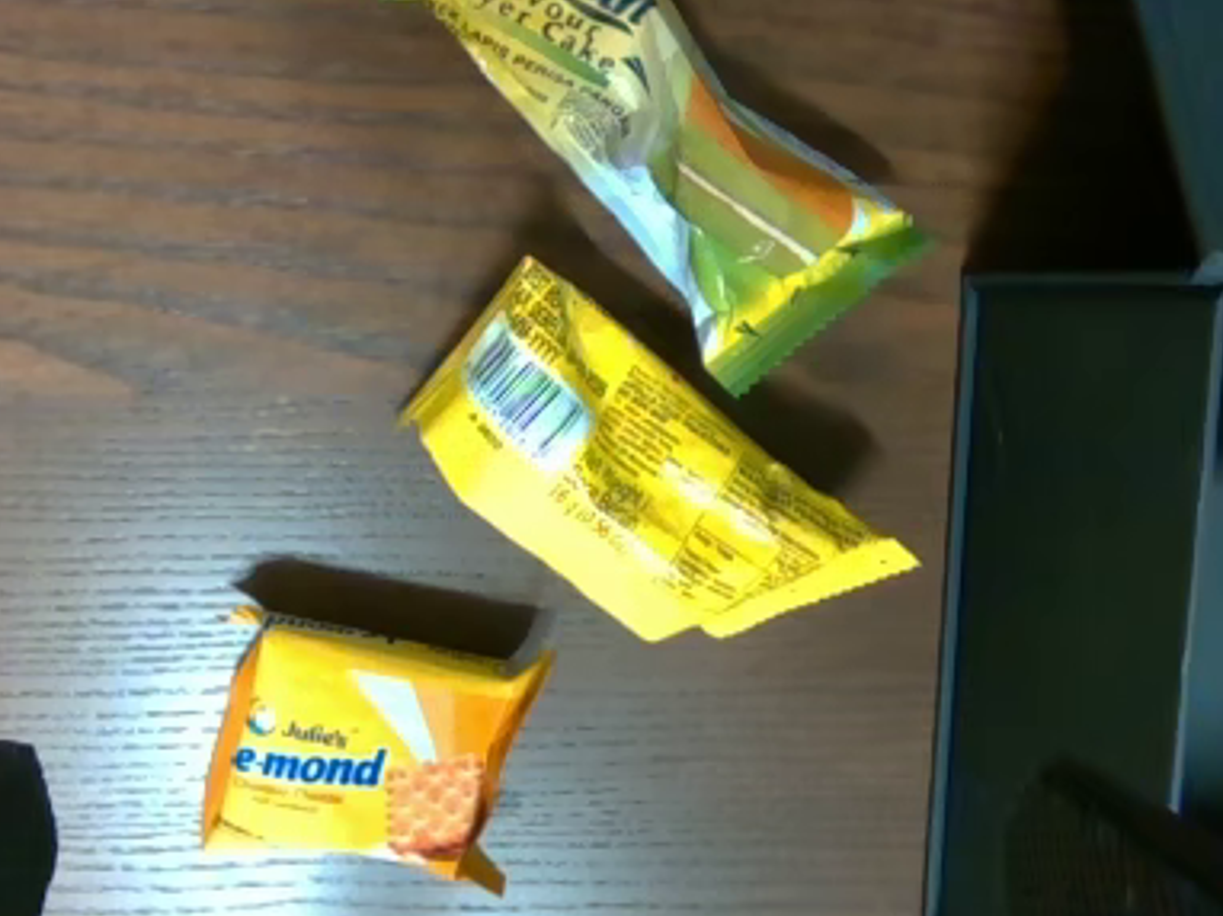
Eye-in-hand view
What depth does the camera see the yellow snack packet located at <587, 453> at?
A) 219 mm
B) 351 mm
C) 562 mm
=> A
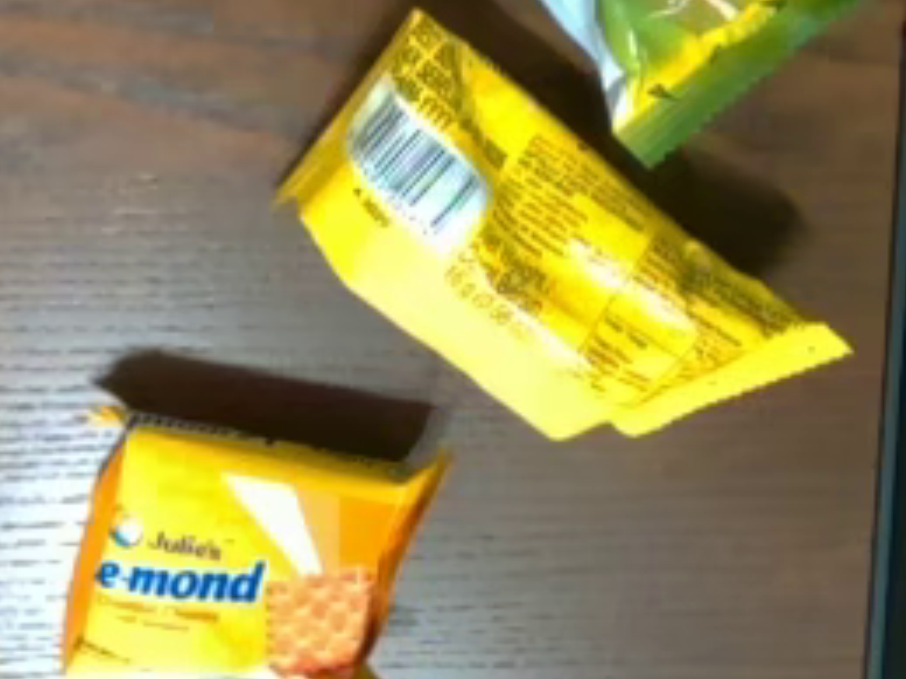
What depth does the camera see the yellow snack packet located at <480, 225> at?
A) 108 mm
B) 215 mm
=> B
